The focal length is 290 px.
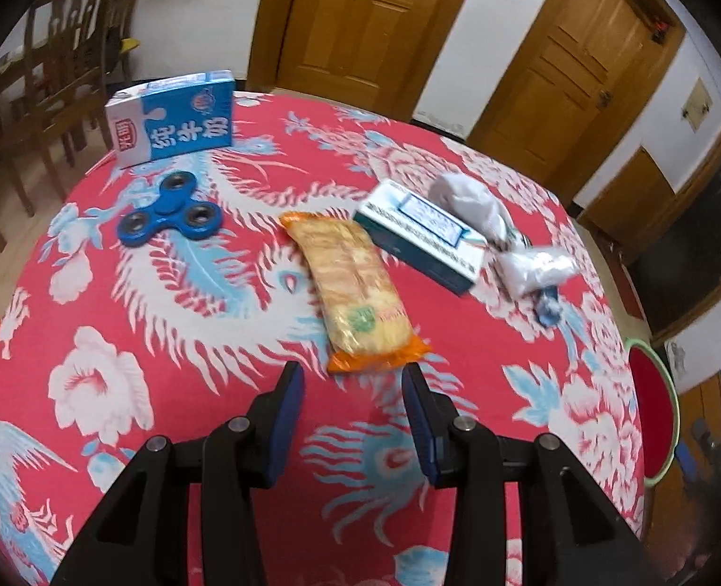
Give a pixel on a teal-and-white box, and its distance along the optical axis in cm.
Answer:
(422,238), 17.8 cm

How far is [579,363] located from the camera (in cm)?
19.1

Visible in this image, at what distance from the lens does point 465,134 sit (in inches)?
57.73

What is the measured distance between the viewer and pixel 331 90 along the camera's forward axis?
151.9cm

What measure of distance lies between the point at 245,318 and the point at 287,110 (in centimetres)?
25.5

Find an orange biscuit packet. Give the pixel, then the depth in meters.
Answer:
(356,289), 0.143 meters

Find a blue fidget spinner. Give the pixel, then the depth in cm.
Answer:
[171, 214], 14.9 cm

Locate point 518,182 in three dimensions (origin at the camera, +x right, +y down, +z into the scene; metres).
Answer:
(0.221, -0.153, 0.340)

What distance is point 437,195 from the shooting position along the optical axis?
0.706 ft

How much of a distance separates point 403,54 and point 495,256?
66.59 inches

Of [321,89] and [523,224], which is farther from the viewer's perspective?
[321,89]

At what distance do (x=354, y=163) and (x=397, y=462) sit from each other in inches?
9.05

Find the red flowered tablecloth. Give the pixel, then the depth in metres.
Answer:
[171,313], 0.128 metres

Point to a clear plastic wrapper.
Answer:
[535,266]

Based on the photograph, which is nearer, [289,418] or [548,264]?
[289,418]

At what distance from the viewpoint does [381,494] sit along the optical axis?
11.1 cm

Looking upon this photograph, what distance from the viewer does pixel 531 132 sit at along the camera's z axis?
1530mm

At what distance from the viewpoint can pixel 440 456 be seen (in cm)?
6.9

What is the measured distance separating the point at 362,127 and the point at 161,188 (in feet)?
0.727

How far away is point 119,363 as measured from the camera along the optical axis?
0.345 ft

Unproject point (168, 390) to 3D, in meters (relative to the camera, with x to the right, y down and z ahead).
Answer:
(-0.090, 0.046, 0.109)

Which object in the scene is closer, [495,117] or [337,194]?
[337,194]

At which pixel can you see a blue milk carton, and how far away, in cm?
[171, 120], 16.2 cm
